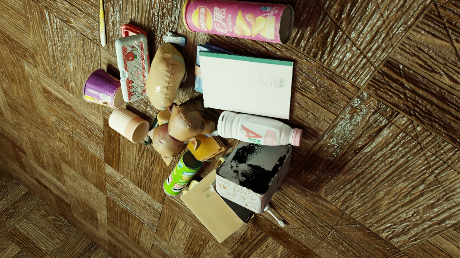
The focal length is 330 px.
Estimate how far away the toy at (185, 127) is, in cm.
89.8
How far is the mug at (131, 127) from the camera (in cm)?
109.6
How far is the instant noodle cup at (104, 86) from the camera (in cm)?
101.3
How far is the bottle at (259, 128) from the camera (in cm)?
78.2
